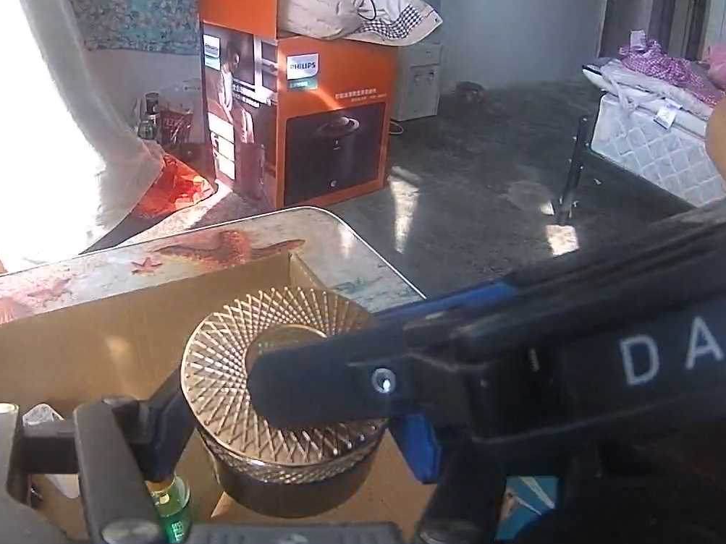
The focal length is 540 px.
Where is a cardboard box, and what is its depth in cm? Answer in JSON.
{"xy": [296, 110], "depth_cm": 141.0}
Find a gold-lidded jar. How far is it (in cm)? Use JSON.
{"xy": [280, 472], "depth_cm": 11.0}
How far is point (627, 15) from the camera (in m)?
3.094
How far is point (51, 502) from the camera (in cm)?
30.0
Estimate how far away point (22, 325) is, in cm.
29.2
